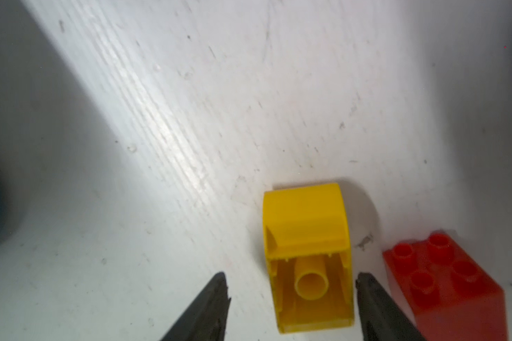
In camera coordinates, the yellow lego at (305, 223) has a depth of 3.5 inches.
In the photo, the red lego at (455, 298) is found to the right of the gripper.
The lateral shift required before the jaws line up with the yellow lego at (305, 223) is 0.3 inches to the right.
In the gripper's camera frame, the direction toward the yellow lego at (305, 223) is up.
